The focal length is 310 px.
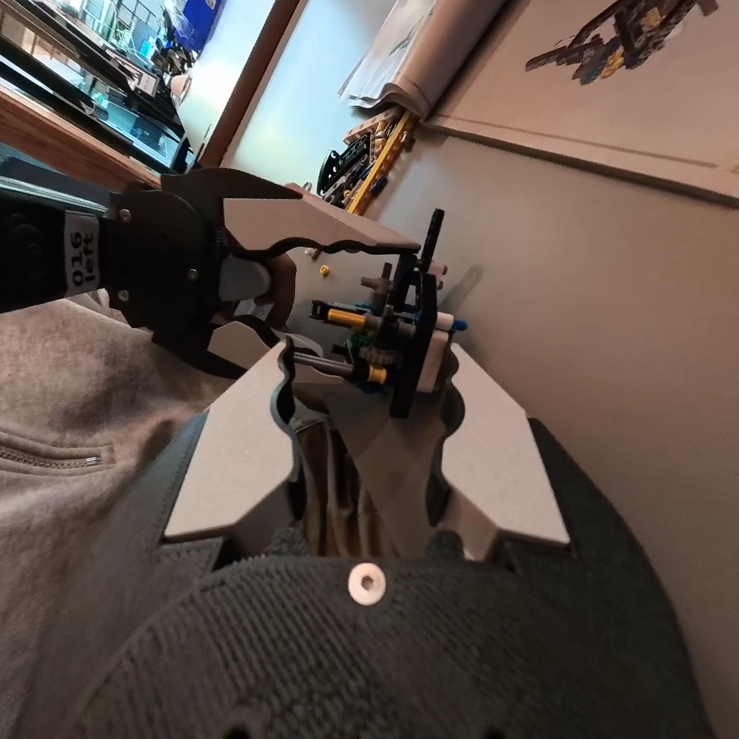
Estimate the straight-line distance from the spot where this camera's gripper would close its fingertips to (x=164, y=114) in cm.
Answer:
185.7

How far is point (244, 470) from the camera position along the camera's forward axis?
73mm

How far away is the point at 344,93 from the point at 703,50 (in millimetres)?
304

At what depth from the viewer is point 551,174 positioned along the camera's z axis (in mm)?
152

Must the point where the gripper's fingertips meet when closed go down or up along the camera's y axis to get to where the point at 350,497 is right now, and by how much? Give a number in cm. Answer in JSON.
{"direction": "down", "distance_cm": 11.7}

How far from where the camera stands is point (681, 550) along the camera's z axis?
0.09 meters

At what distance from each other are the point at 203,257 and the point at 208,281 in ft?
0.04

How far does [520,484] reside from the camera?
0.230ft

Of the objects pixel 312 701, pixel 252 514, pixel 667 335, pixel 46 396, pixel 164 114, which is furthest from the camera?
pixel 164 114

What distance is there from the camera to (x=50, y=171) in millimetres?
1032

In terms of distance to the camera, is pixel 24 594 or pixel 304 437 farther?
pixel 304 437

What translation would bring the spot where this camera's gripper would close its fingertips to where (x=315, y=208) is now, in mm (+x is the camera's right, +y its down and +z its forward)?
(-27, -65, 0)

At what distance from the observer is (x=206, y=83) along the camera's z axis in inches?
36.96

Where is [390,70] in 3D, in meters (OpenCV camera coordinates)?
(0.017, -0.247, 0.257)

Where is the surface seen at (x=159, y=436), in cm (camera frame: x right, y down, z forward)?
(-15.3, 4.9, 22.6)

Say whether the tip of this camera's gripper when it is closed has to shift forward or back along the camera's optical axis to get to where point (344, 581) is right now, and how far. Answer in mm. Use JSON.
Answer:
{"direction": "back", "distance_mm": 102}

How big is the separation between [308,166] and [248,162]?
0.23m

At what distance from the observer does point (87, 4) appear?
12.002ft

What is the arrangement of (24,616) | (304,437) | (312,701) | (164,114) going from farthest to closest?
(164,114)
(304,437)
(24,616)
(312,701)

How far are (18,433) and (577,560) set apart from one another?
0.27 m

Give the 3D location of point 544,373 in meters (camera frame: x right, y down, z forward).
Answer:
(0.074, 0.002, 0.131)

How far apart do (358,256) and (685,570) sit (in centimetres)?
23.4

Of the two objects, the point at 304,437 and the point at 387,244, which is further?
the point at 304,437

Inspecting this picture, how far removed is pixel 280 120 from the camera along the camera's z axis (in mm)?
458

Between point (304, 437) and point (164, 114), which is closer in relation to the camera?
point (304, 437)

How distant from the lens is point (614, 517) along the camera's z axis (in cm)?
6.4

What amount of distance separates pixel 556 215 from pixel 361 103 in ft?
0.79
